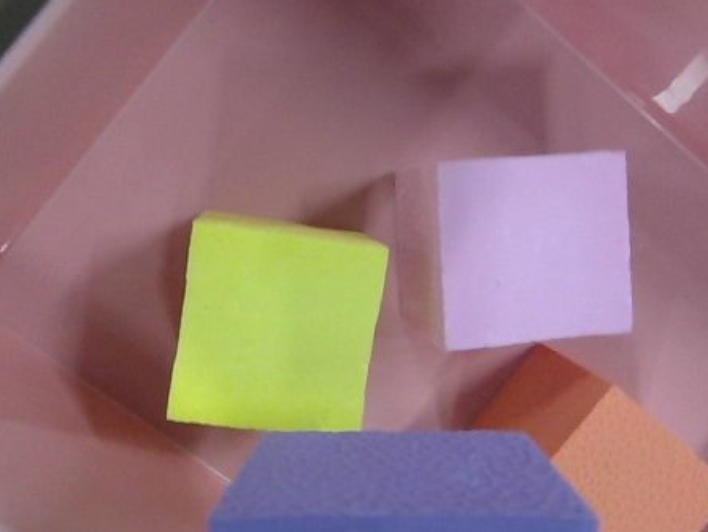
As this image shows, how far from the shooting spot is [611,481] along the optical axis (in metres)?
0.24

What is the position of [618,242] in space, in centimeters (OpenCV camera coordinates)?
(8.5, -0.8, 23.8)

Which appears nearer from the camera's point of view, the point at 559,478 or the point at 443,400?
the point at 559,478

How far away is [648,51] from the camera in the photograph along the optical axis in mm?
263

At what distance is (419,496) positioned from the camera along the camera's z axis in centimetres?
10.4

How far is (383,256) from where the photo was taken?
22.6 cm

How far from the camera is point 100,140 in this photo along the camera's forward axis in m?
0.27

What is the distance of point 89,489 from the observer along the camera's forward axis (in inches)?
8.75

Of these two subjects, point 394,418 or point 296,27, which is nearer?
point 296,27

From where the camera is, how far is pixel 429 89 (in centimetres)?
28.5

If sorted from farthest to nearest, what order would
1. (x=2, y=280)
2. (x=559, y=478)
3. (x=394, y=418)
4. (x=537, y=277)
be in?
1. (x=394, y=418)
2. (x=2, y=280)
3. (x=537, y=277)
4. (x=559, y=478)

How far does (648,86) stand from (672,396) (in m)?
0.13

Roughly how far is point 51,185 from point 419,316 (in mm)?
139

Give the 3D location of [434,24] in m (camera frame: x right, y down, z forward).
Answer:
(0.031, -0.092, 0.282)

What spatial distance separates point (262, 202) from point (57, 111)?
0.276 feet

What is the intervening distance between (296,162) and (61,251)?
0.308 feet

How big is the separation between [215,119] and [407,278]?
93 millimetres

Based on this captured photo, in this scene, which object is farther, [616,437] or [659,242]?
[659,242]

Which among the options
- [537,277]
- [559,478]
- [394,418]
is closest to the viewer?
[559,478]

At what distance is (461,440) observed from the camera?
5.06 inches

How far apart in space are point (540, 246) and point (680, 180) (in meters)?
0.10

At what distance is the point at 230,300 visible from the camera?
0.726ft

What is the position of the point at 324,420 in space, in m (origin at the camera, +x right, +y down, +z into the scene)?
(-0.009, 0.048, 0.229)
